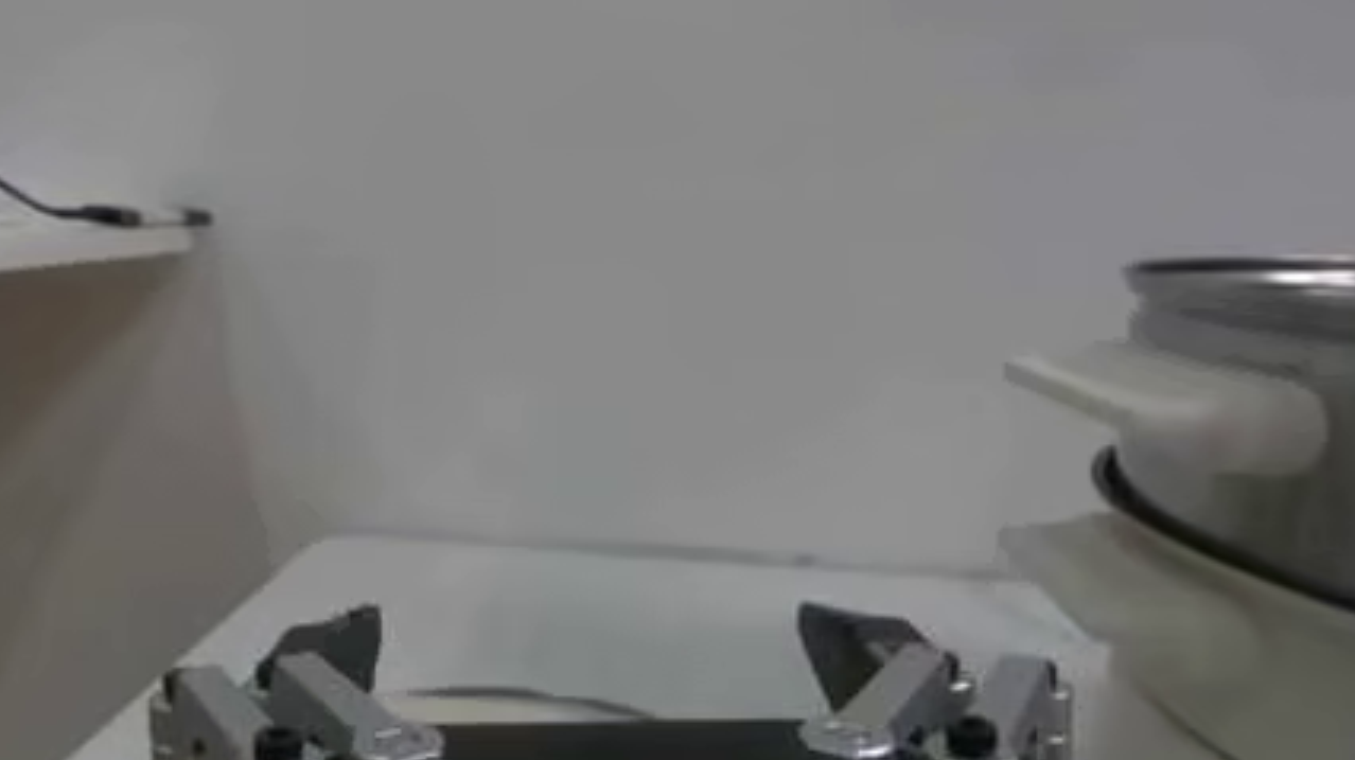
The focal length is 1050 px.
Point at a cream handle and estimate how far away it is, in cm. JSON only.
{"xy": [1222, 418], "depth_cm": 25.2}
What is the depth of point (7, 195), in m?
0.72
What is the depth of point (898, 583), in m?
0.66
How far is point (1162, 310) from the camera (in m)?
0.31
